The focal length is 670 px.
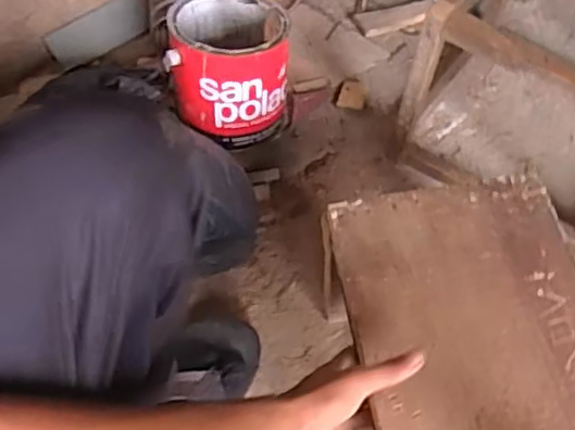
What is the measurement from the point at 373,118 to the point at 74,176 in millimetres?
631

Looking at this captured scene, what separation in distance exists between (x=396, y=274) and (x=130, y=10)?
2.186ft

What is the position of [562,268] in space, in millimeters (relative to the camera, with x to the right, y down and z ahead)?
(260, 51, 613)

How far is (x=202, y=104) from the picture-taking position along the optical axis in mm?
853

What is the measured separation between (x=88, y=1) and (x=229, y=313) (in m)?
0.525

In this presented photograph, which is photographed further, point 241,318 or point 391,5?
point 391,5

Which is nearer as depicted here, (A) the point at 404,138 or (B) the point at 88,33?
(A) the point at 404,138

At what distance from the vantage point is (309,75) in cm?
102.7

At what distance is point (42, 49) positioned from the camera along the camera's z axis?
1.003 m

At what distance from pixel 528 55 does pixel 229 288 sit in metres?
0.445

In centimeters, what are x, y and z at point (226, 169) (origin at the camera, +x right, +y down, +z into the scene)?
(-6.6, -5.0, 75.3)

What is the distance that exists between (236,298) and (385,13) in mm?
547

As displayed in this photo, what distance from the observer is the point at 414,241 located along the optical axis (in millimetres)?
635

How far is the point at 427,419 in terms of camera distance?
548 millimetres

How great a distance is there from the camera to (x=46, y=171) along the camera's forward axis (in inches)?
16.34

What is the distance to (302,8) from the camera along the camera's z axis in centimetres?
110.5

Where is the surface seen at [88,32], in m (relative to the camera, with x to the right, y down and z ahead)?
(-0.295, -0.275, 1.034)

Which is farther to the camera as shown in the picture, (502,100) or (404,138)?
(502,100)

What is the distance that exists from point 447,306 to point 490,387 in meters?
0.080

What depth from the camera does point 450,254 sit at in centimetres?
62.6

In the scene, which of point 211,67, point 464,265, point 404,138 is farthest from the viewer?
point 404,138

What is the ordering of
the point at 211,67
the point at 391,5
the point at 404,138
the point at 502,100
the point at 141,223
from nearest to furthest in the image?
1. the point at 141,223
2. the point at 211,67
3. the point at 404,138
4. the point at 502,100
5. the point at 391,5

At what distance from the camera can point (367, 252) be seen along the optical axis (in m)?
0.630
